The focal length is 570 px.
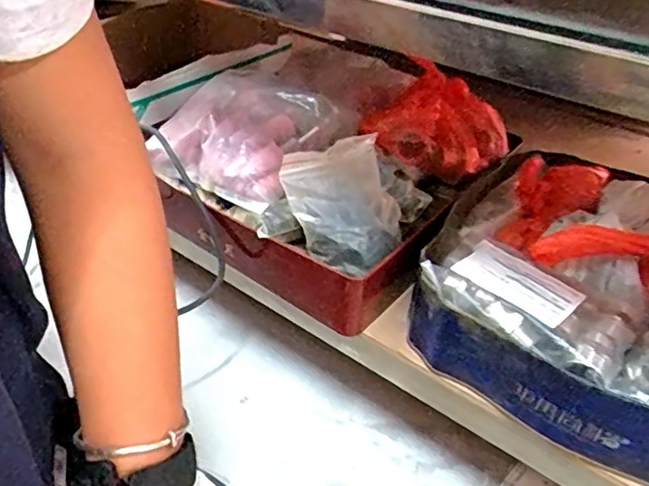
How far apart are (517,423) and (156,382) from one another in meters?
0.23

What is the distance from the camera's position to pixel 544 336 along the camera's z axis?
0.34 metres

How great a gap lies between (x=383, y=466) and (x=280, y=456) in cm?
8.2

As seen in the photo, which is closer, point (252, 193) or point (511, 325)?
point (511, 325)

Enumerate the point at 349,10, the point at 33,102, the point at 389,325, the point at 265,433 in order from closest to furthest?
the point at 33,102
the point at 349,10
the point at 389,325
the point at 265,433

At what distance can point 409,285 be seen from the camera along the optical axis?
0.44m

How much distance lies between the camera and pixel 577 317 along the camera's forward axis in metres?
0.35

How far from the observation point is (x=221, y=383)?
50.2 centimetres

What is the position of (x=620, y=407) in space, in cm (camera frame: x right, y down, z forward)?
(15.8, 8.8, 31.3)

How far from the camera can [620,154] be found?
0.66m

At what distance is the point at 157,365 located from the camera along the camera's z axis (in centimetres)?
27.0

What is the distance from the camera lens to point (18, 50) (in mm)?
192

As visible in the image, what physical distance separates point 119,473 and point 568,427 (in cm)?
25.0

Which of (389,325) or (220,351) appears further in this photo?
(220,351)

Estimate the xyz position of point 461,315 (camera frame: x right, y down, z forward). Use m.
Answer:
(0.084, 0.045, 0.355)

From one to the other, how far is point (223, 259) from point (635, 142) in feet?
1.61

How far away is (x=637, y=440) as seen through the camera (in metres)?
0.32

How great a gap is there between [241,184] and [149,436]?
0.22m

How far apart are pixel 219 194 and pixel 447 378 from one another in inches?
8.64

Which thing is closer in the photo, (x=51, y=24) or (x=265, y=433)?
(x=51, y=24)

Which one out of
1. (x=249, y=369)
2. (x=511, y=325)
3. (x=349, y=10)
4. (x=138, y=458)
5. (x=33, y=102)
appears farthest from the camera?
(x=249, y=369)

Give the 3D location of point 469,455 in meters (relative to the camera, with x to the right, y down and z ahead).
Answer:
(0.116, 0.171, 0.463)

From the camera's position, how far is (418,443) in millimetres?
469
